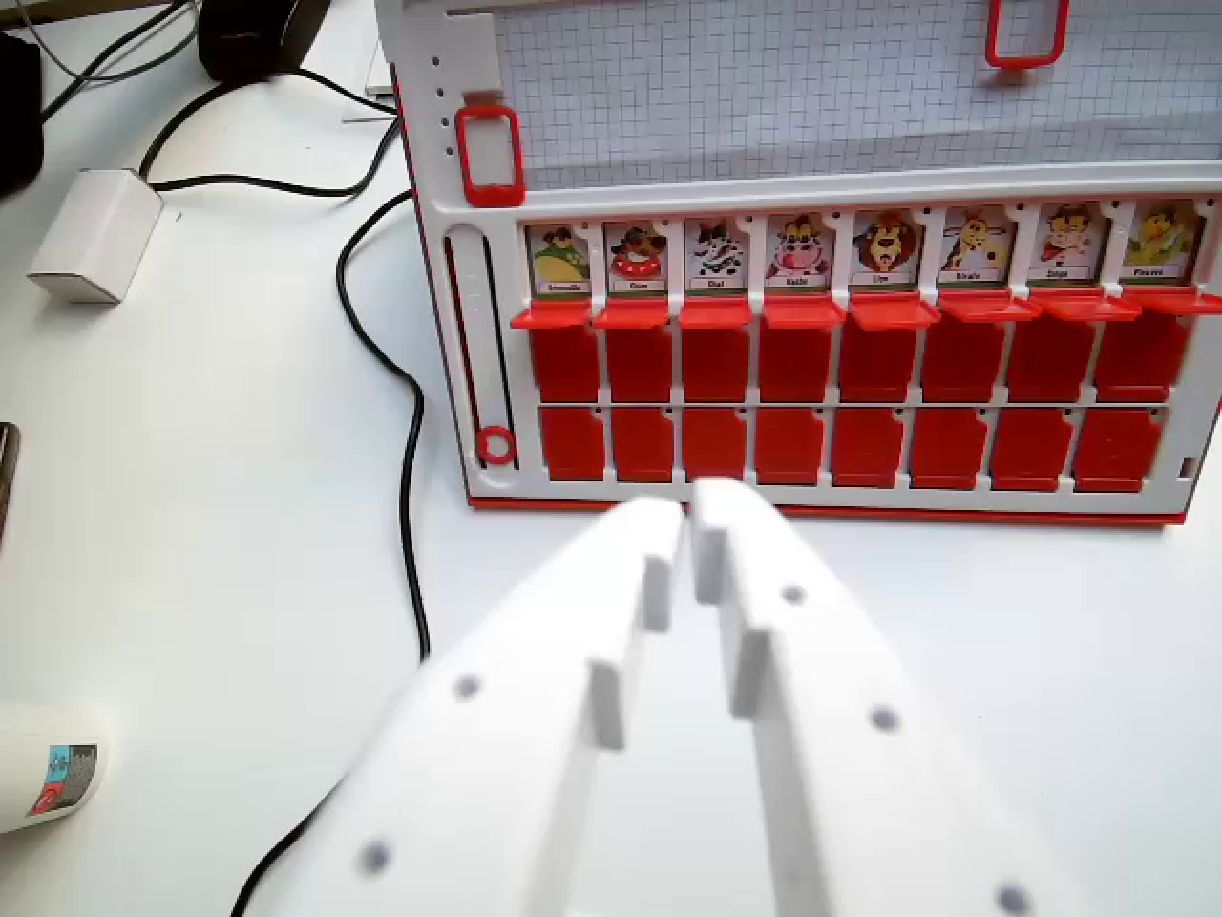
1. Estimate the white boxy adapter's real width, not how big it looks in the image. [cm]
5.9 centimeters
2. What depth does the camera see the white boxy adapter at in cm?
39.7 centimeters
3. At what distance from the camera does the white counter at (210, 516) appear in cm?
33.2 centimeters
4. Roughly how long would you say the white boxy adapter is in cm?
9.1 centimeters
